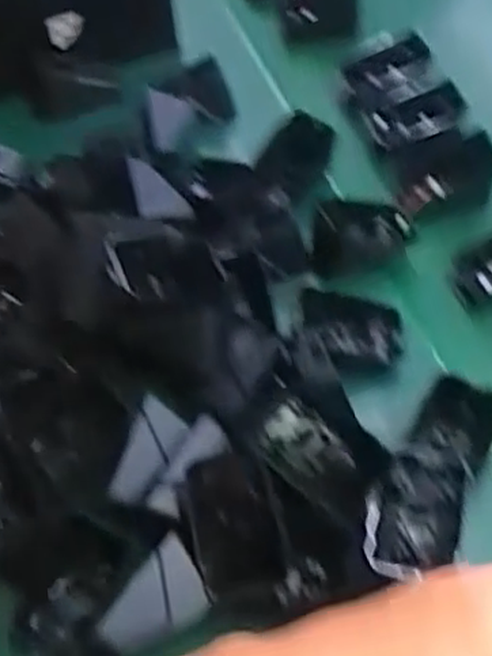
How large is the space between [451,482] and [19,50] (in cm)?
47.5

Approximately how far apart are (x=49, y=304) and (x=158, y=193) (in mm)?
105

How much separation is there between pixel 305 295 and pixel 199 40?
37.4 cm

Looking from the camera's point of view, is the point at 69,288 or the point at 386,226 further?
the point at 386,226

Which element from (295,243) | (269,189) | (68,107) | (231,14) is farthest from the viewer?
(231,14)

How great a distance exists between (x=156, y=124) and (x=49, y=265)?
19.8cm

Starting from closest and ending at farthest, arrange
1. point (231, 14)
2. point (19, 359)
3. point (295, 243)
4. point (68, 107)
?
point (19, 359)
point (295, 243)
point (68, 107)
point (231, 14)

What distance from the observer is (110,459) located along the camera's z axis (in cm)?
40.4

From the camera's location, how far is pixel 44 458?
0.427 m

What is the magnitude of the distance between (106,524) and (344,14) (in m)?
0.486

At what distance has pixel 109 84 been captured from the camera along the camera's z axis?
631 mm

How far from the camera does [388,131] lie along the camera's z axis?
568 mm

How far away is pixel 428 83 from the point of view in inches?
24.76

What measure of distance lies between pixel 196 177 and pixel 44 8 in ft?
0.597

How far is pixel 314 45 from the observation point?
0.726 m

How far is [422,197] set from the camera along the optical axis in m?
0.570

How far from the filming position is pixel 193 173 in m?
0.579

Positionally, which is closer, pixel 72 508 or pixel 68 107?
pixel 72 508

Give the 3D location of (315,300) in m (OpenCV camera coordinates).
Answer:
(0.042, -0.016, 0.485)

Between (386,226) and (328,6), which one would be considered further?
(328,6)

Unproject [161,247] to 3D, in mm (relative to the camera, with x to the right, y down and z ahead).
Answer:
(-49, -46, 465)

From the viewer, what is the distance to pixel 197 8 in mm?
738

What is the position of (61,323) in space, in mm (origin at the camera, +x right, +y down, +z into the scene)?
(-108, -2, 464)
